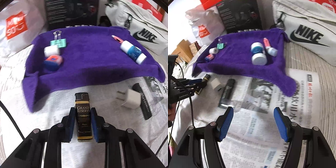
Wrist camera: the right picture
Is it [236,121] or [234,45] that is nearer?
[236,121]

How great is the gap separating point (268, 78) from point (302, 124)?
0.125 metres

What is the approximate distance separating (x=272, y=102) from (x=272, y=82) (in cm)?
4.7

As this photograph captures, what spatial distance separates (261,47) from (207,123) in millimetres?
247

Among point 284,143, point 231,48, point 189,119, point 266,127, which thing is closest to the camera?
point 284,143

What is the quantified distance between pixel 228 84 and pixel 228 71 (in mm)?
43

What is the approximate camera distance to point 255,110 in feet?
0.521

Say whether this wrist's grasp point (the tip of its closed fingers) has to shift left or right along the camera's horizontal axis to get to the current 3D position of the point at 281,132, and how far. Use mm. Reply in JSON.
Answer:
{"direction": "right", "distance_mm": 30}

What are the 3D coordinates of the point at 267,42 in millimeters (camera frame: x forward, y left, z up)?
(248, -54, 144)

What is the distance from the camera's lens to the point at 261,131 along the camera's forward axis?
0.129 m

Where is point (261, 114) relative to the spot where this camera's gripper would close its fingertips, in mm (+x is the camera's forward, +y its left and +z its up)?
(24, -16, -18)

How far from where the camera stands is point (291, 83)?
0.468 ft

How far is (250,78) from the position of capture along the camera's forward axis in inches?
7.97

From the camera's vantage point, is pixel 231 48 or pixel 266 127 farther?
pixel 231 48

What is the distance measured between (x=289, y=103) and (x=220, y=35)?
0.489 metres

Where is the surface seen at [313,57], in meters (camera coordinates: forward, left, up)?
(0.198, -0.207, 0.094)

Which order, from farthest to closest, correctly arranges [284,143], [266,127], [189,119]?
[189,119]
[266,127]
[284,143]

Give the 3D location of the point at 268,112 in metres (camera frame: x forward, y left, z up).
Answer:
(0.150, -0.034, -0.056)

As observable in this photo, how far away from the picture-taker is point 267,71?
0.162 meters

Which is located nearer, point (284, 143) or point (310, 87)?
point (284, 143)

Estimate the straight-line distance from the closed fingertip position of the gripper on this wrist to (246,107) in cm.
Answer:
4.2

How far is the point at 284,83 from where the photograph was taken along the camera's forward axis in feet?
0.492

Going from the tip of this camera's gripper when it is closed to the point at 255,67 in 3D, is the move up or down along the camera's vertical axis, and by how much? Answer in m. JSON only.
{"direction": "up", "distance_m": 0.079}

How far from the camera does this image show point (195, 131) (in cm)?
5.6

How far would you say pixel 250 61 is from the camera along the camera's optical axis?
228 mm

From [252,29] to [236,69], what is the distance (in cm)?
28.5

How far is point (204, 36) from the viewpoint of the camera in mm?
341
